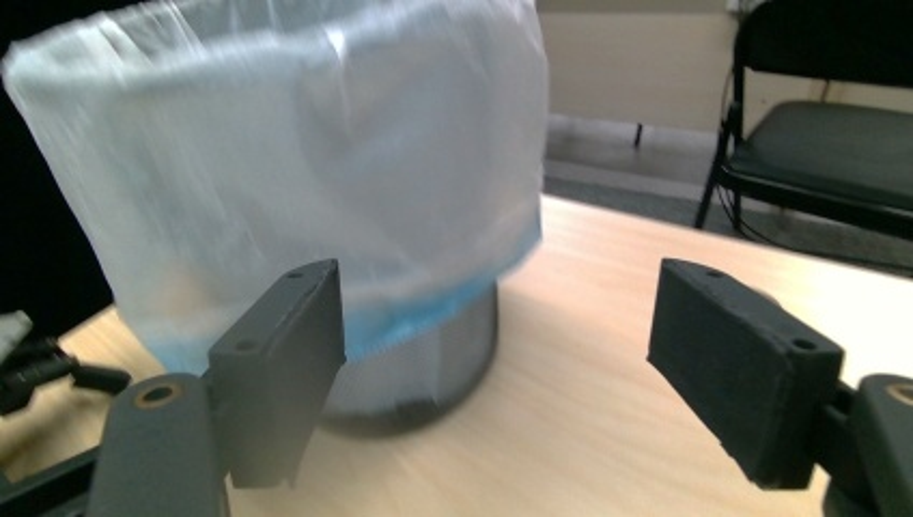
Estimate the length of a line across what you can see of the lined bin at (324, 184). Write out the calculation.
Physical span ≈ 22.1 cm
Opposite edges: (78, 216), (539, 216)
Span in pixels = 539 - 78 = 461 px
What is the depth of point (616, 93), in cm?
159.8
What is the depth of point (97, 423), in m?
0.390
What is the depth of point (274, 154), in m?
0.173
